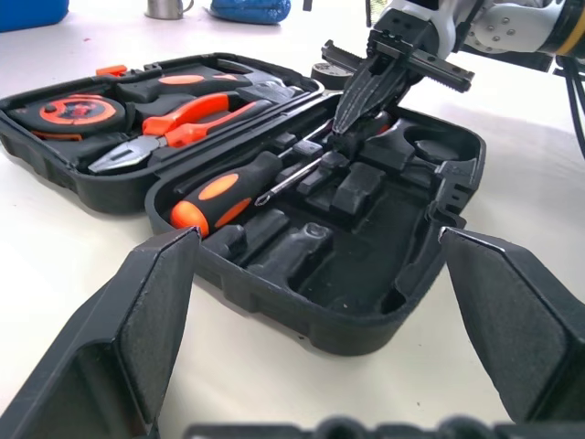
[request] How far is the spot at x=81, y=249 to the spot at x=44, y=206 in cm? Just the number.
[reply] 5.2
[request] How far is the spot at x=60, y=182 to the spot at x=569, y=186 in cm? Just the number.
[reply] 39.5
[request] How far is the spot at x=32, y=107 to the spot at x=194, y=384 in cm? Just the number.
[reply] 23.9
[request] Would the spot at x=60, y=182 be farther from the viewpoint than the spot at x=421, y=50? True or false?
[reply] False.
